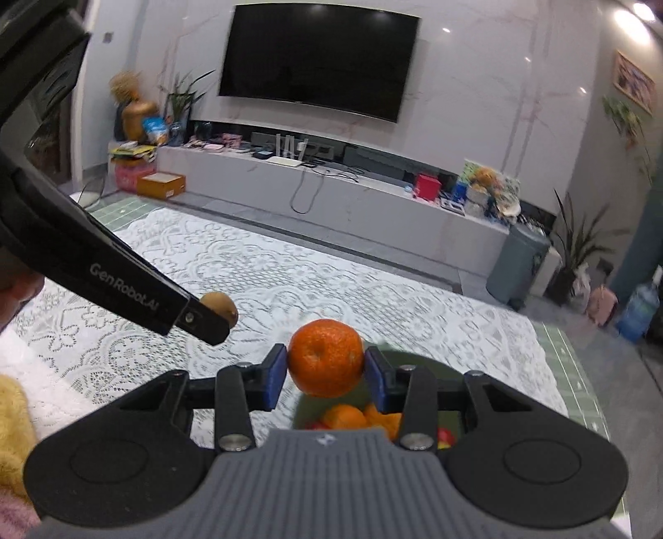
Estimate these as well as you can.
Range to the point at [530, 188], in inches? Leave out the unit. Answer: 63.0
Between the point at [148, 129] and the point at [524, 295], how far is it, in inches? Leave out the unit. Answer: 107.5
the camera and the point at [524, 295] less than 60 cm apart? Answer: Nope
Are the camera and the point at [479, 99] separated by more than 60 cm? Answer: Yep
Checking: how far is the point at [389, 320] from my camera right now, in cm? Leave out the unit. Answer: 47.8
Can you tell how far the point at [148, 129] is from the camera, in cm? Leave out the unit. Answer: 185.9
